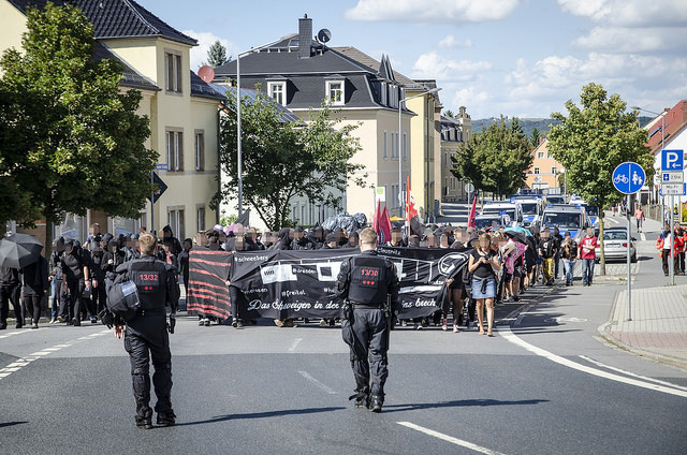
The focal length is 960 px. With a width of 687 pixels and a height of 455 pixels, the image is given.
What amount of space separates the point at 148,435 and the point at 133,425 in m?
0.45

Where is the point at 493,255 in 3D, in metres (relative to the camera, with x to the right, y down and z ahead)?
(2.72, 0.52, 17.42)

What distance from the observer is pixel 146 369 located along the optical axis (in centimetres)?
889

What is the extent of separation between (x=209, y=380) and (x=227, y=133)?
2865 cm

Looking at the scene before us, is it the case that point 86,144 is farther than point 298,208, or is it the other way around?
point 298,208

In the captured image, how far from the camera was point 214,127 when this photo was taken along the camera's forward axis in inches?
1526

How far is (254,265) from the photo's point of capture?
1778cm

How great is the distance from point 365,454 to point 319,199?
33029 millimetres

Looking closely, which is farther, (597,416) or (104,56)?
(104,56)

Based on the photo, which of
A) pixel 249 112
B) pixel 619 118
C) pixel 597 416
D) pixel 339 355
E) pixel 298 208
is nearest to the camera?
pixel 597 416

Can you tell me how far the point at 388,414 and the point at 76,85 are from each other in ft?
43.1

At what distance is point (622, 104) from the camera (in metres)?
30.8

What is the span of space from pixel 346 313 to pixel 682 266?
2413 centimetres

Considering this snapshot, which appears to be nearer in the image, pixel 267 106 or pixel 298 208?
pixel 267 106

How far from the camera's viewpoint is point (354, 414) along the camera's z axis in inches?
368

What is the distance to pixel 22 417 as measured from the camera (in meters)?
9.29

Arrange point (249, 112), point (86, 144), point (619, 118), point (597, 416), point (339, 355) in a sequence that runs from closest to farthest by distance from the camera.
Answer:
point (597, 416) < point (339, 355) < point (86, 144) < point (619, 118) < point (249, 112)

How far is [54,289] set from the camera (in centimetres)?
1872

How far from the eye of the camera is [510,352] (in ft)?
46.3

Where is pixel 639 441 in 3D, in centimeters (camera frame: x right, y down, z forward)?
(254, 184, 824)

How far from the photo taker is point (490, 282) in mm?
16422

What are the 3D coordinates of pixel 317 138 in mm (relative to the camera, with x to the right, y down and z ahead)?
(-1093, -3681, 39906)

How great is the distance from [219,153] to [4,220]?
19.8 meters
